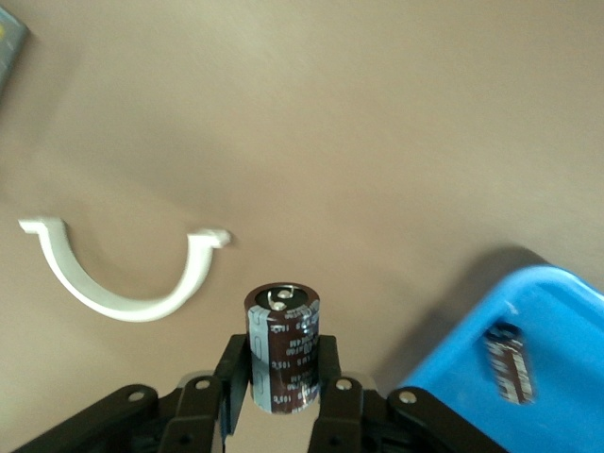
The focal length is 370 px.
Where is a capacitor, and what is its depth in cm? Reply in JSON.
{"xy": [281, 310], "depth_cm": 14.0}
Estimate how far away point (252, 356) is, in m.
0.147
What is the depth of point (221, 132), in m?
0.314
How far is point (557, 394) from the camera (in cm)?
33.0
